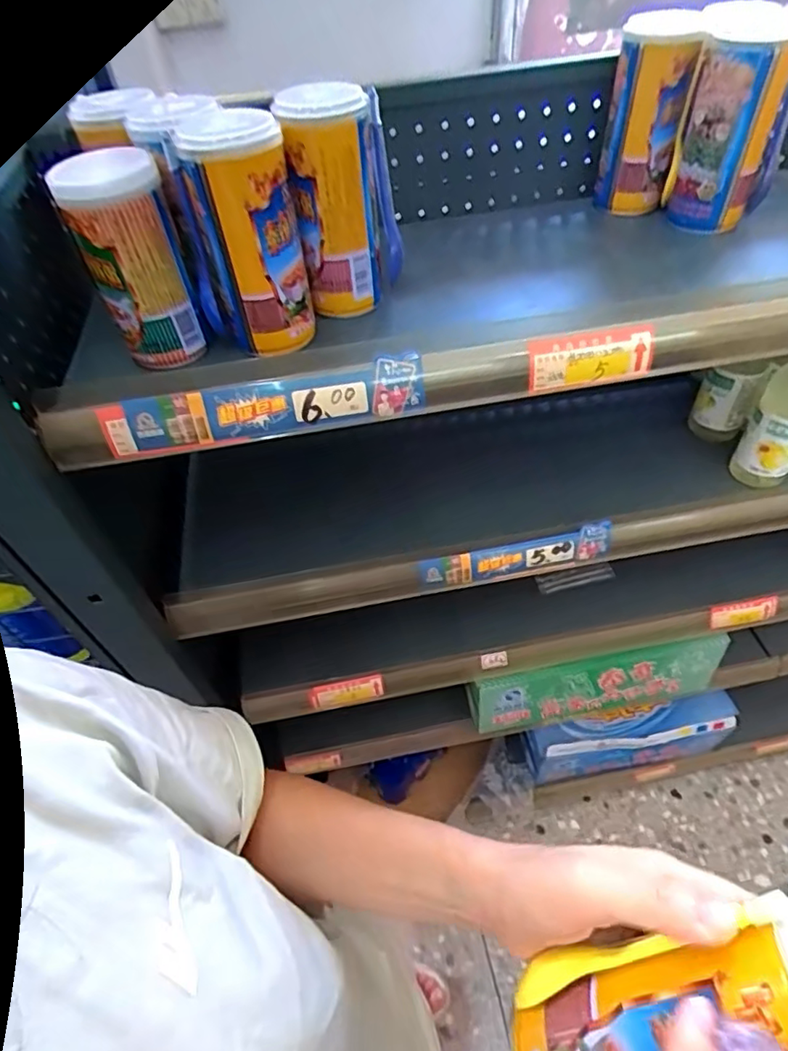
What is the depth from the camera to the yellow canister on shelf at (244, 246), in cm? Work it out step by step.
Opposite edges: (219, 107), (287, 353)
Physical span across the view ≈ 17.3 cm
Span in pixels = √((287 − 219)² + (353 − 107)²) = 255 px
Focal length ≈ 570 px
Depth = focal length × physical span / span in pixels = 570 × 17.3 / 255 = 38.7 cm
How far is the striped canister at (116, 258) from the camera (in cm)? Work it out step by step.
Opposite edges: (93, 150), (175, 368)
Physical span across the view ≈ 16.0 cm
Span in pixels = √((175 − 93)² + (368 − 150)²) = 233 px
Depth = focal length × physical span / span in pixels = 570 × 16.0 / 233 = 39.1 cm
